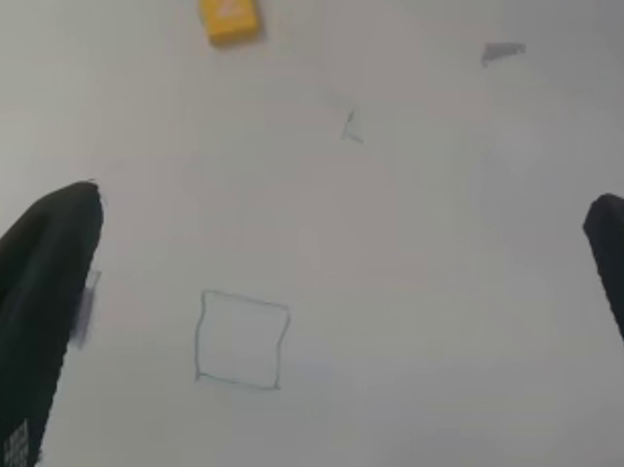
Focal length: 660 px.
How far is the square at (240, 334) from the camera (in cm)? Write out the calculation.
True span ≈ 4.7 cm
Edges: (232, 382), (247, 298)
Apparent span = √((247 − 232)² + (382 − 298)²) = 85 px
Distance = focal length × true span ÷ apparent span = 660 × 4.7 ÷ 85 = 36.5 cm
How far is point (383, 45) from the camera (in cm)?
39.8
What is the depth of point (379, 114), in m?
0.39
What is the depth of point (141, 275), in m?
0.37
